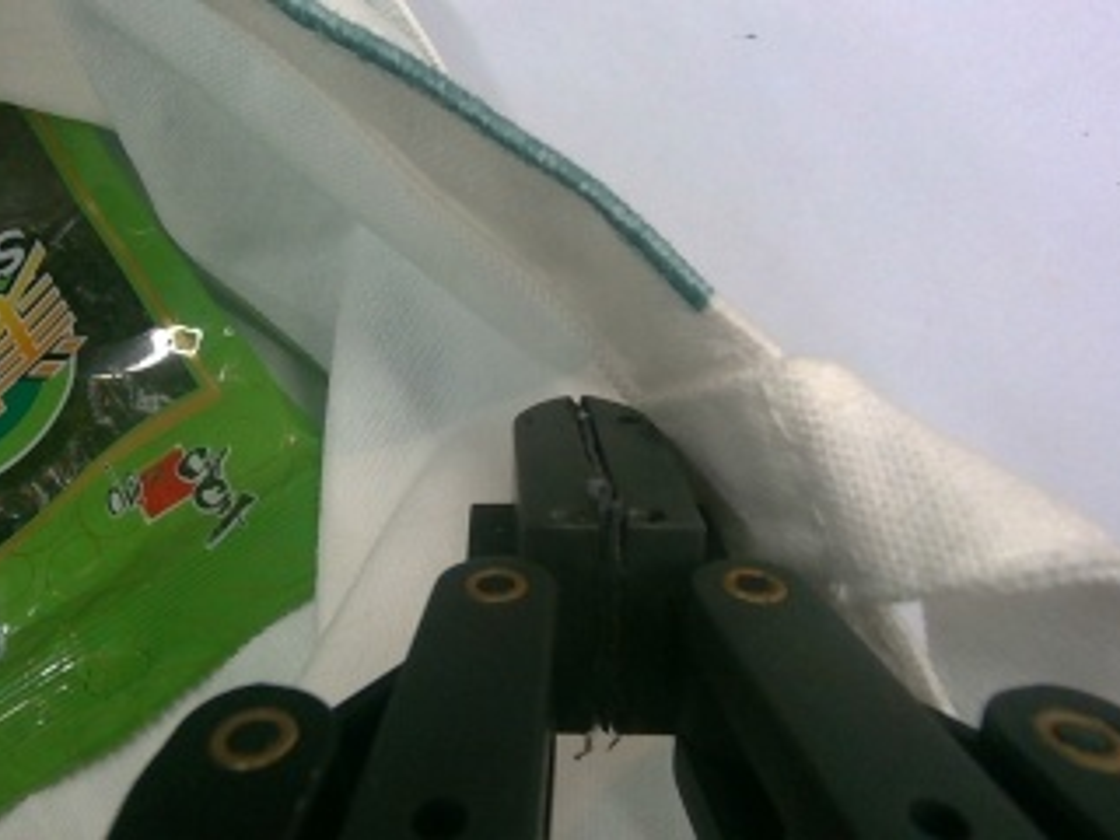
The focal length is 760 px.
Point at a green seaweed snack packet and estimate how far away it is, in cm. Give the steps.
Location: (47, 446)
Edges: (45, 117), (45, 782)
Size in the image = 782 - 117 = 665 px
Real size ≈ 13.8 cm
Depth = focal length * real size / size in the image = 760 * 13.8 / 665 = 15.8 cm
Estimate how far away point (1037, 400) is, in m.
0.18
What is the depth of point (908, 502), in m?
0.08
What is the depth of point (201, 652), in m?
0.15
